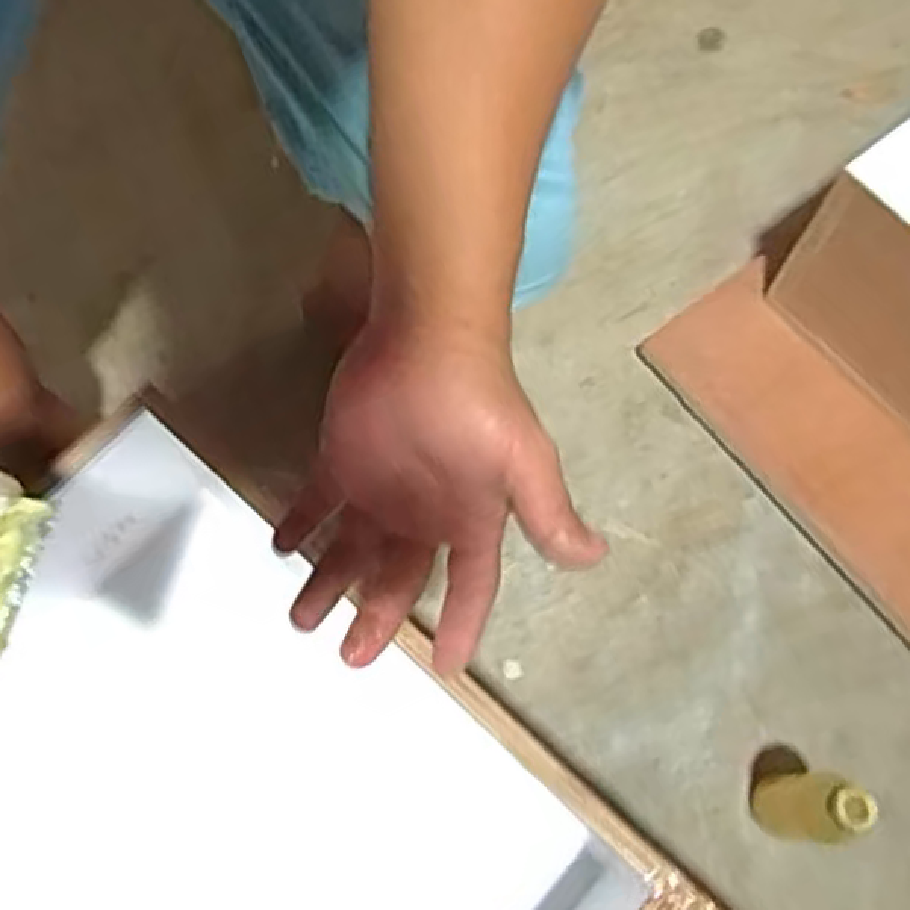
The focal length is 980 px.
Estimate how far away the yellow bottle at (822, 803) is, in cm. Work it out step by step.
Endpoints: (749, 801), (878, 813)
Real size ≈ 10.2 cm
Size in pixels = √((878 - 749)² + (813 - 801)²) = 130 px
Depth = focal length · real size / size in pixels = 980 · 10.2 / 130 = 76.9 cm
